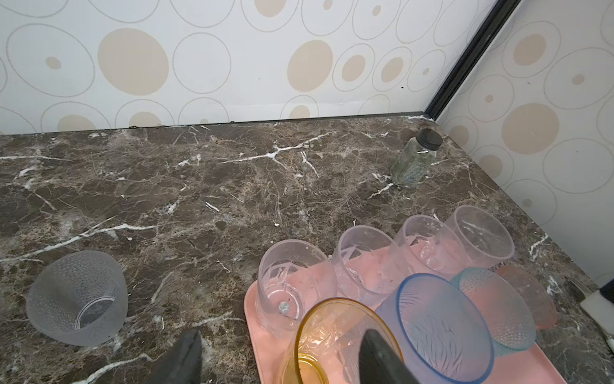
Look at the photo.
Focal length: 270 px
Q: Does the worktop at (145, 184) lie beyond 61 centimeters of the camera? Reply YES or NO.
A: NO
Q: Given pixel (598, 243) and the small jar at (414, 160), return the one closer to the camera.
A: the small jar at (414, 160)
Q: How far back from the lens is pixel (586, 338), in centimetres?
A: 46 centimeters
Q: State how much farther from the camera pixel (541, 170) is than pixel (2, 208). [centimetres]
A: 35 centimeters
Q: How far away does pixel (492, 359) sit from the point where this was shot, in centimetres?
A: 23 centimeters
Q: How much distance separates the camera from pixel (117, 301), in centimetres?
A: 24 centimeters
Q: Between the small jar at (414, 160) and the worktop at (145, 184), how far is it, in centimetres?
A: 46 centimeters
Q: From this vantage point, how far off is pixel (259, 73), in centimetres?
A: 54 centimeters
